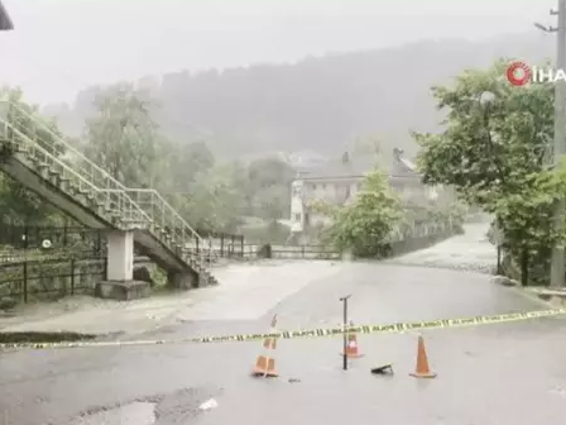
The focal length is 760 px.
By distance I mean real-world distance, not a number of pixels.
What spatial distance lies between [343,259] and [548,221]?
18.1 m

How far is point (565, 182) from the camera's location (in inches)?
598

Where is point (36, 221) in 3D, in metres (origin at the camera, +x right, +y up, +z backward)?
(-9.79, -0.37, -29.84)

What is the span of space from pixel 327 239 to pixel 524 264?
2258 cm

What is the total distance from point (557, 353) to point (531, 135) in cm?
1630

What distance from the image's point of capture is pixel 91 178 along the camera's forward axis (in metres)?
23.1

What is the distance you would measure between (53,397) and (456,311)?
11.2m

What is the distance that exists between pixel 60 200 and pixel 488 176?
1674cm

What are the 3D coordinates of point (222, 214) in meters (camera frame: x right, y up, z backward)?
(-4.65, -0.15, -59.00)

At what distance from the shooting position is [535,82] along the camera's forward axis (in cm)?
2654

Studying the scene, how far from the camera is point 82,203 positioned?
19790 millimetres

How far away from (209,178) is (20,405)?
6103 centimetres

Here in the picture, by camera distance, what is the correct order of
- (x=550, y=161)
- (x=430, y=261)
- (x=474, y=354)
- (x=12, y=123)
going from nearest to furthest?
(x=474, y=354), (x=12, y=123), (x=550, y=161), (x=430, y=261)

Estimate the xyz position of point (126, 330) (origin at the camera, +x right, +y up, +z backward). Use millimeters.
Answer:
(-3231, -2447, -15665)

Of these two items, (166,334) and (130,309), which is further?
(130,309)

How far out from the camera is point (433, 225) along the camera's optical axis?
188ft

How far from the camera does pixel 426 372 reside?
11.1 meters

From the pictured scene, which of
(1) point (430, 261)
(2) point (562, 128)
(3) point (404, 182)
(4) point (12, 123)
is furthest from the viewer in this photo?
(3) point (404, 182)

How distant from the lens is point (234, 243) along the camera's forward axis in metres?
43.5

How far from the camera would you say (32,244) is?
28333mm

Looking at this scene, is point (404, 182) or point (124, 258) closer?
point (124, 258)

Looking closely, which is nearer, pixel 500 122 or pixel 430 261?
pixel 500 122

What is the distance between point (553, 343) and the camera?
1421cm
